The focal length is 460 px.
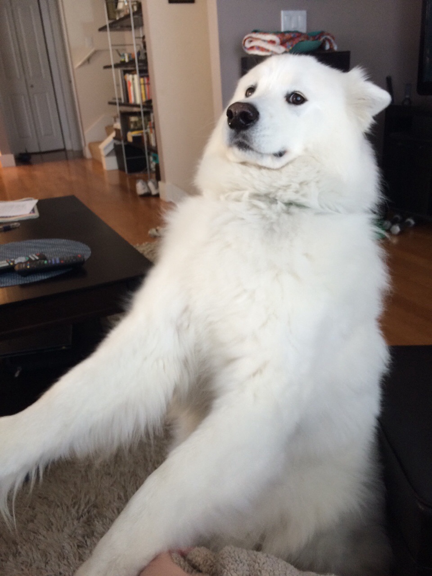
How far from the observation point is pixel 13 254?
148 centimetres

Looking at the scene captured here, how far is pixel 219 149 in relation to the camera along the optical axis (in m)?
1.14

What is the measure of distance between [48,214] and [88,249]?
0.62 metres

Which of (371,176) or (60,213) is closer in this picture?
(371,176)

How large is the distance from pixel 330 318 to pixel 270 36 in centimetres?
250

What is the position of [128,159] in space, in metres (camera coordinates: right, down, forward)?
(-1.11, -1.62, 5.82)

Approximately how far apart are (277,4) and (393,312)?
88.5 inches

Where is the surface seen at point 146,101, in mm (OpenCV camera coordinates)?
(-737, -1976, 4879)

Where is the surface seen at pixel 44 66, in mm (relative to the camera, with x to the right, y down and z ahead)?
(-2841, -3660, 7621)

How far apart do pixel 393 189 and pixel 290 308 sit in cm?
270

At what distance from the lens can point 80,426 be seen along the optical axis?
975mm

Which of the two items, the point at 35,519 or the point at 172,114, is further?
the point at 172,114

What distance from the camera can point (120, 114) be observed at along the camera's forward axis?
5.62 m

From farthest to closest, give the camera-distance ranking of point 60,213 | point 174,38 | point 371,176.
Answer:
point 174,38
point 60,213
point 371,176

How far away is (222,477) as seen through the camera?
81 centimetres

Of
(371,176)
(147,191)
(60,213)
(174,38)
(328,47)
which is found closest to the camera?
(371,176)

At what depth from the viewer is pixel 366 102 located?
106 centimetres

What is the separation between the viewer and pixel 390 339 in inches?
78.3

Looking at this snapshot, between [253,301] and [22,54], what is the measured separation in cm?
826

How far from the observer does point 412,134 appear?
312cm

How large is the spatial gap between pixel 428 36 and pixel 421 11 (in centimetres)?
44

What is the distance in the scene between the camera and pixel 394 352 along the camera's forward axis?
1.22 meters

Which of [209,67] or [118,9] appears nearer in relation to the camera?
[209,67]
